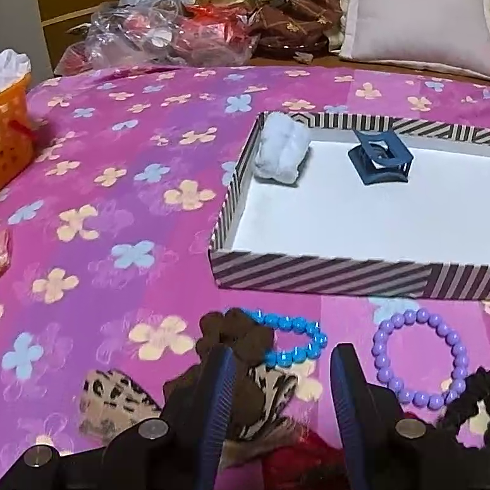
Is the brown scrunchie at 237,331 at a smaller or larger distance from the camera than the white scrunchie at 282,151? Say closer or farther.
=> Closer
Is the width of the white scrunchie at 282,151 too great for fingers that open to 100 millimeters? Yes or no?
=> No
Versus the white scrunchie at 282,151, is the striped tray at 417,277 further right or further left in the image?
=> Right
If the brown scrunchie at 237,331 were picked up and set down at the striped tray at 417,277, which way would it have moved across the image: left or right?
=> Right
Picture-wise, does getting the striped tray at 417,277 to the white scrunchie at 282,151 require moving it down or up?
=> Up
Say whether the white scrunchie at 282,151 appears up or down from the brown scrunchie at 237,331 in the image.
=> Up
